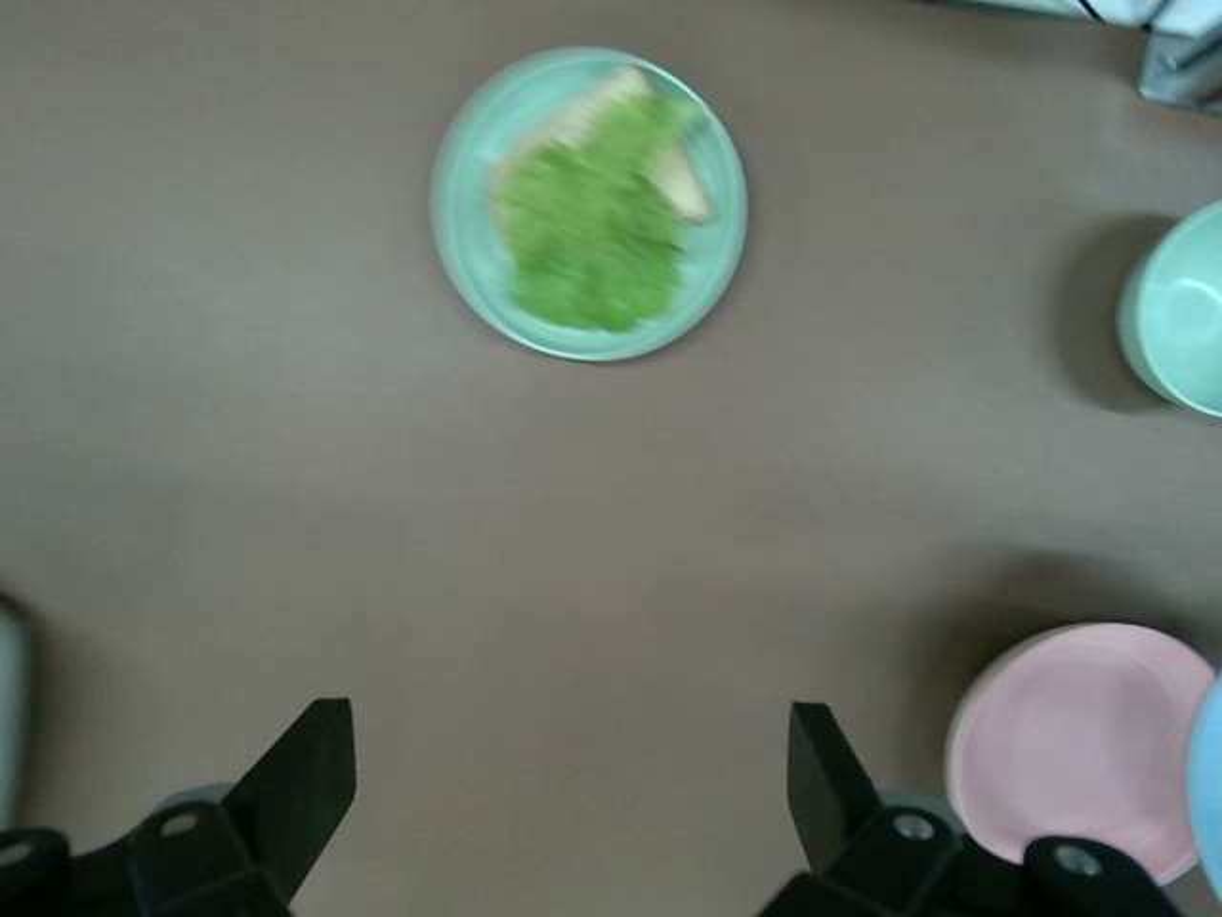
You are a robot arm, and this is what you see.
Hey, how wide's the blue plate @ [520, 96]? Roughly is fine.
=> That'd be about 8 inches.
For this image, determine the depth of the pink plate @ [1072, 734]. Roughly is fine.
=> Estimated at 20 inches.
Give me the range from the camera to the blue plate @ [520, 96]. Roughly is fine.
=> The depth is 19 inches.
